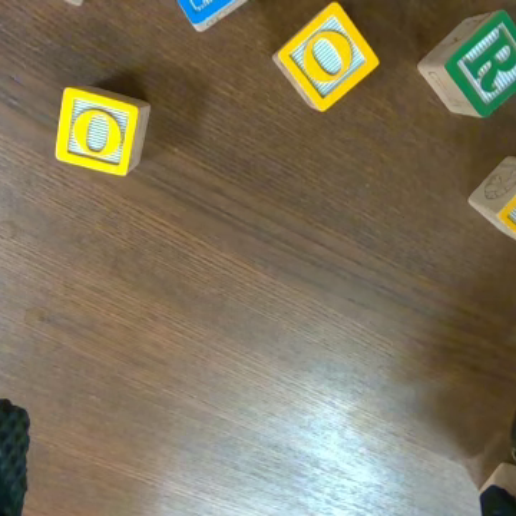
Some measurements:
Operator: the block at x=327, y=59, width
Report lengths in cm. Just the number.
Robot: 3.2
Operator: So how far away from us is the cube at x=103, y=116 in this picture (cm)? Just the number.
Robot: 18.9
